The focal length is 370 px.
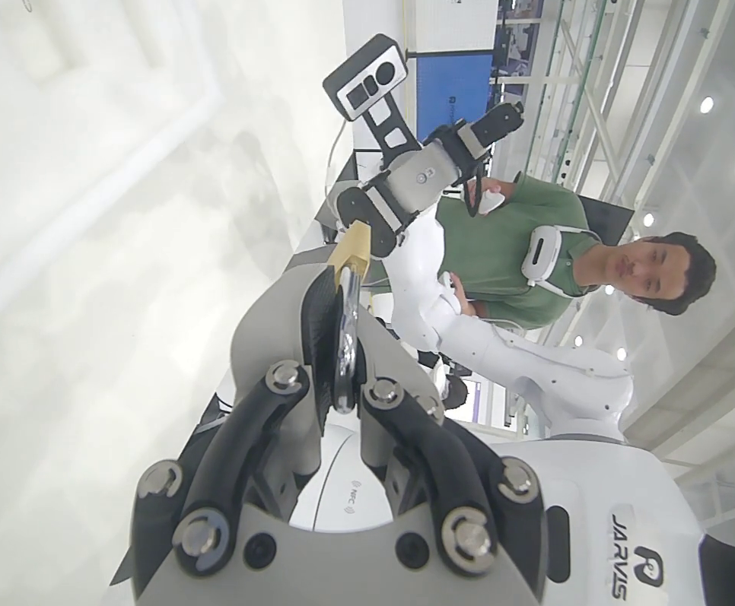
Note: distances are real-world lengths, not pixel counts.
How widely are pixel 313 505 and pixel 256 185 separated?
43.8 cm

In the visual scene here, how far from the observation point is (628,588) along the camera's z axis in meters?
0.327

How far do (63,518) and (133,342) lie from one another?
16.6cm

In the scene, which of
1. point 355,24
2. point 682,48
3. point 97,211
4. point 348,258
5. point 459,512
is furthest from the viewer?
point 682,48

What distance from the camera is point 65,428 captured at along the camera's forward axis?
0.931 ft

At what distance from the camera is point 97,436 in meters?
0.317

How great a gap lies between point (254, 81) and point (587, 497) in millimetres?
628

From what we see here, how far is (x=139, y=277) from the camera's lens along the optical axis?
0.336 metres

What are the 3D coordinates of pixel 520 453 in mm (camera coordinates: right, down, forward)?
(180, 178, 448)

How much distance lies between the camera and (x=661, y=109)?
4075mm

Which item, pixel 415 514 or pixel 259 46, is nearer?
pixel 415 514

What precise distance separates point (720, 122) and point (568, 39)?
203.2cm

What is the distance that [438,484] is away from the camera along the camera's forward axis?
6.9 cm

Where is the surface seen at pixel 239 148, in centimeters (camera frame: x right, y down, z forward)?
(-16.7, -20.3, 45.5)

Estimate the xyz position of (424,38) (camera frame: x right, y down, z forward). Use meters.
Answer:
(0.544, -2.474, 3.303)

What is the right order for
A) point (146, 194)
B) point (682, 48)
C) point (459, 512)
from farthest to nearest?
point (682, 48) → point (146, 194) → point (459, 512)

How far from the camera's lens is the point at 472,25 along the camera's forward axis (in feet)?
10.382

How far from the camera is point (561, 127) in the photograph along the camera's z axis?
5.104 meters

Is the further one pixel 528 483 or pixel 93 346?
pixel 93 346

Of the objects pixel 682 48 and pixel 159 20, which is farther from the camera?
pixel 682 48

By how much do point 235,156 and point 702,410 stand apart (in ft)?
15.923

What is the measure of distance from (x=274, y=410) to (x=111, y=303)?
1.031 feet

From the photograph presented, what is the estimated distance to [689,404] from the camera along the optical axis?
3847 millimetres
